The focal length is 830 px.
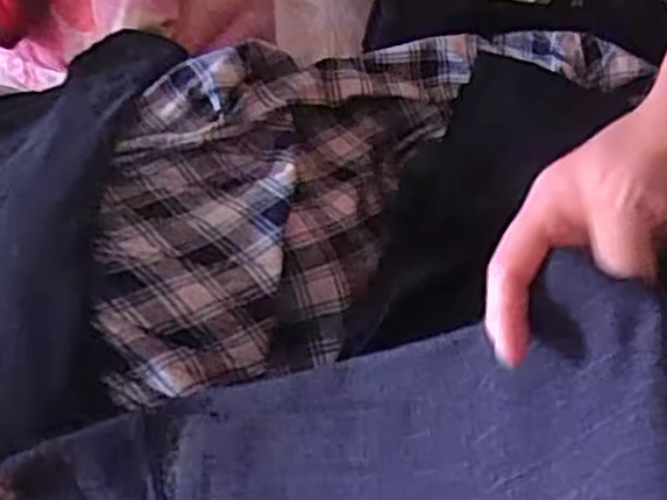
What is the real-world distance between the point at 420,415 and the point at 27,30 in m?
0.61

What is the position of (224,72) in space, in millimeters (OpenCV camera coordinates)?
(-95, -157, 736)

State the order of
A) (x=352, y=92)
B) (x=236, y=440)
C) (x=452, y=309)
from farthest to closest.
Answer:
(x=352, y=92) > (x=452, y=309) > (x=236, y=440)

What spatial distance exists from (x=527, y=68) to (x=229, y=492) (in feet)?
1.53

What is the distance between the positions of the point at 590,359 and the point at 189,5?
2.496 feet

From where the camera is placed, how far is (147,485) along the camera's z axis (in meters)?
0.62

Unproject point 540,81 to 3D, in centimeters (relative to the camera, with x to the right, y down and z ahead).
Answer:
(20.6, -16.7, 79.2)

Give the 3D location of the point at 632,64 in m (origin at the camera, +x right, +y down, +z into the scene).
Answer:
(0.320, -0.197, 0.832)

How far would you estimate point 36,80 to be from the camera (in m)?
1.01

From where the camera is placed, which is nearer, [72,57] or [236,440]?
[236,440]

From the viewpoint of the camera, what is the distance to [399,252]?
0.74 m

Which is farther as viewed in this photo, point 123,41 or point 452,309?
point 123,41

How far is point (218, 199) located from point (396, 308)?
0.17m

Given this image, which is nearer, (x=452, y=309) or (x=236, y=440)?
(x=236, y=440)

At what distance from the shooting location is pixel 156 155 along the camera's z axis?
70.0 cm

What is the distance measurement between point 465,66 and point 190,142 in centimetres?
30.7

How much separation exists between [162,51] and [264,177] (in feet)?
0.68

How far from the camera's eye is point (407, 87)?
2.730 ft

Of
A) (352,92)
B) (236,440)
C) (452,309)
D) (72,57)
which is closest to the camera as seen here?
(236,440)

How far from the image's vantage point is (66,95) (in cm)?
77.2

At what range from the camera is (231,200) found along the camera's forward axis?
691mm

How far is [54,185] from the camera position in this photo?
69.0 cm

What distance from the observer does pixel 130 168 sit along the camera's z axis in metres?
0.70
